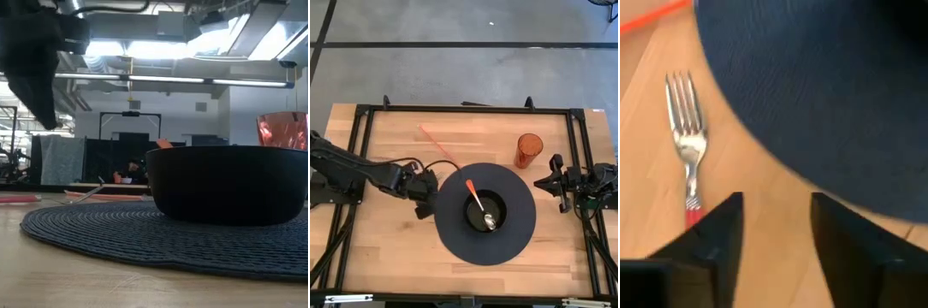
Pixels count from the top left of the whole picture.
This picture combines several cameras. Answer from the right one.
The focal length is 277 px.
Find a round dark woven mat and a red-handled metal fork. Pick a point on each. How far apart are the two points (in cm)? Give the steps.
Round dark woven mat: at (878, 94), depth ≈ 19.7 cm
Red-handled metal fork: at (687, 140), depth ≈ 21.1 cm
Offset across the image ≈ 14.3 cm
Depth offset = 21.1 - 19.7 = 1.4 cm
Total distance = √(offset across the image² + depth offset²) = √(14.3² + 1.4²) = 14.4 cm
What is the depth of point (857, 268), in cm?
6.7
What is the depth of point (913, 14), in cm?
17.7
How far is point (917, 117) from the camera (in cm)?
19.3
